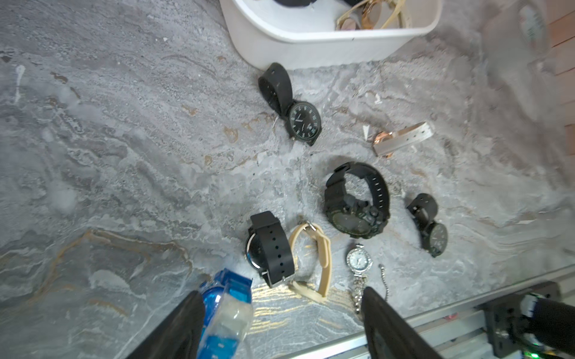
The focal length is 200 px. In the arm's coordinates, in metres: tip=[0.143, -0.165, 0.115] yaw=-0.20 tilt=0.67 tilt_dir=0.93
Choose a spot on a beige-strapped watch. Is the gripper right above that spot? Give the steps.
Beige-strapped watch: at (314, 231)
Where the gripper would land: (249, 254)
Gap right in the image ≈ 0.062 m
Gap up in the image ≈ 0.020 m
Image right, in the arm's axes = (cos(yaw), sin(yaw)) = (cos(-0.20), sin(-0.20)) = (0.980, -0.199)
Image up, in the arm's axes = (-sin(yaw), cos(yaw)) = (0.199, 0.980)
Move = gap right × image right + gap up × image up = 0.062 × (0.980, -0.199) + 0.020 × (0.199, 0.980) = (0.065, 0.007) m
Target = tip + move = (0.143, -0.165) + (0.065, 0.007) = (0.208, -0.158) m
Length of the move = √(0.065² + 0.007²) = 0.065 m
Lined up (within 0.02 m)? 0.065 ≥ 0.02, so no
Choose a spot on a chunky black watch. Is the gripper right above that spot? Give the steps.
Chunky black watch: at (268, 251)
Where the gripper would land: (249, 254)
Gap right in the image ≈ 0.007 m
Gap up in the image ≈ 0.011 m
Image right, in the arm's axes = (cos(yaw), sin(yaw)) = (cos(-0.20), sin(-0.20)) = (0.980, -0.199)
Image up, in the arm's axes = (-sin(yaw), cos(yaw)) = (0.199, 0.980)
Move = gap right × image right + gap up × image up = 0.007 × (0.980, -0.199) + 0.011 × (0.199, 0.980) = (0.009, 0.009) m
Target = tip + move = (0.143, -0.165) + (0.009, 0.009) = (0.152, -0.156) m
Length of the move = √(0.009² + 0.009²) = 0.013 m
Lined up (within 0.02 m)? 0.013 < 0.02, so yes
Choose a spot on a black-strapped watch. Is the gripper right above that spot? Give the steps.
Black-strapped watch: at (360, 220)
Where the gripper would land: (249, 254)
Gap right in the image ≈ 0.097 m
Gap up in the image ≈ 0.030 m
Image right, in the arm's axes = (cos(yaw), sin(yaw)) = (cos(-0.20), sin(-0.20)) = (0.980, -0.199)
Image up, in the arm's axes = (-sin(yaw), cos(yaw)) = (0.199, 0.980)
Move = gap right × image right + gap up × image up = 0.097 × (0.980, -0.199) + 0.030 × (0.199, 0.980) = (0.101, 0.010) m
Target = tip + move = (0.143, -0.165) + (0.101, 0.010) = (0.244, -0.155) m
Length of the move = √(0.101² + 0.010²) = 0.101 m
Lined up (within 0.02 m)? 0.101 ≥ 0.02, so no
